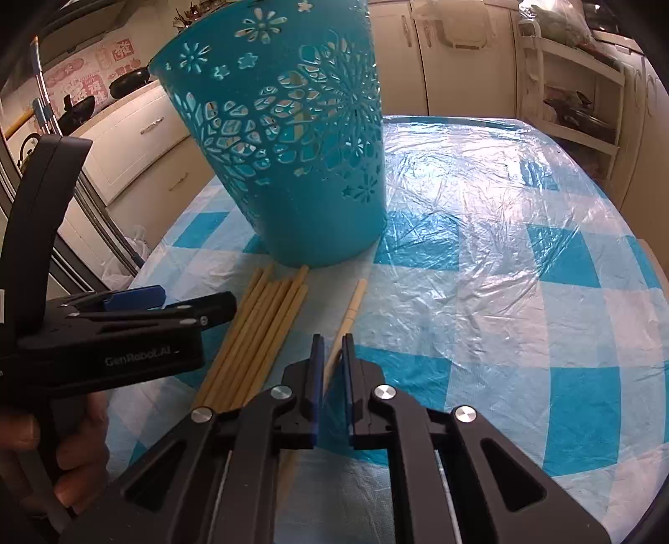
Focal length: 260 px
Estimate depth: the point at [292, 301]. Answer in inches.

6.1

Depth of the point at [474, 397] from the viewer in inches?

3.8

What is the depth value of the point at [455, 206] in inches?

7.1

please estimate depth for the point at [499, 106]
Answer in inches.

25.9

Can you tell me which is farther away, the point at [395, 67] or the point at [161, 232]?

point at [161, 232]

